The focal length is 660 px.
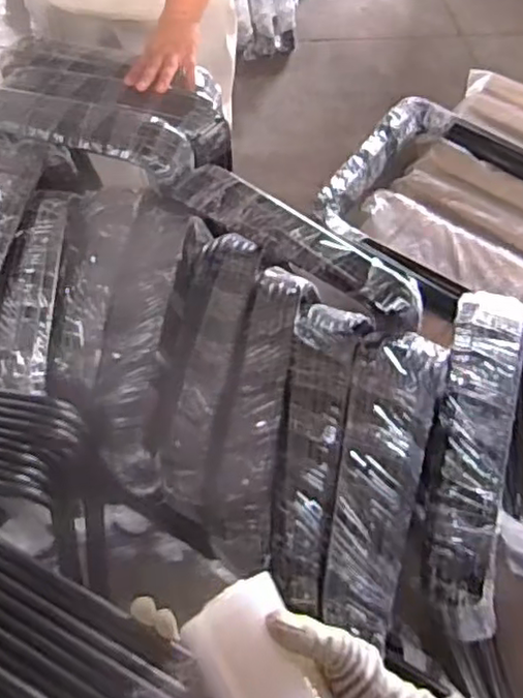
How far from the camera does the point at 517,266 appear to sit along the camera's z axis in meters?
1.59

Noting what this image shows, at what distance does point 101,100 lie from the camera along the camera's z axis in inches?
33.29

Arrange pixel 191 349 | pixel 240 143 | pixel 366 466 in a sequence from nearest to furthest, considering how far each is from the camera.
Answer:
1. pixel 366 466
2. pixel 191 349
3. pixel 240 143

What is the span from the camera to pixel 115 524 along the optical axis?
4.406 ft

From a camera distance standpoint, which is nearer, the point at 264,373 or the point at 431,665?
the point at 264,373

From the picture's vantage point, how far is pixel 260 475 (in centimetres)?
69.1

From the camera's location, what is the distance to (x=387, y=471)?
0.67 meters

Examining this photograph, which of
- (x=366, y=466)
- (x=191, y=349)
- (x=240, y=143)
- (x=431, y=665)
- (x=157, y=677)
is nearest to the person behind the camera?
(x=157, y=677)

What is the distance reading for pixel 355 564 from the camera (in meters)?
0.63

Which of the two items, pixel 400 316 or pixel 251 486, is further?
pixel 400 316

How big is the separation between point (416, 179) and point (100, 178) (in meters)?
0.85

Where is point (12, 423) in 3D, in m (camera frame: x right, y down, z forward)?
(-0.259, 0.068, 0.705)

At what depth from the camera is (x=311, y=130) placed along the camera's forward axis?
1.95 meters

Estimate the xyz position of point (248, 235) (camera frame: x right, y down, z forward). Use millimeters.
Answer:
(-17, -145, 799)

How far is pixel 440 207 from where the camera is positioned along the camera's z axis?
5.629 feet

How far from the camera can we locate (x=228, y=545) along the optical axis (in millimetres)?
682

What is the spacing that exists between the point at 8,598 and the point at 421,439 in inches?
15.23

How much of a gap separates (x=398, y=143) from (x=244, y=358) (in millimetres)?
1215

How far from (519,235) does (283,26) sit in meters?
1.03

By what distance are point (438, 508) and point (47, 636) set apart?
0.35 m

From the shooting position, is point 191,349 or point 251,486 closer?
point 251,486

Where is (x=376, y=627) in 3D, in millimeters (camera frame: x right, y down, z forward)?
(90, 212, 609)

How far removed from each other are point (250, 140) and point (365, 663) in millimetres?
1698
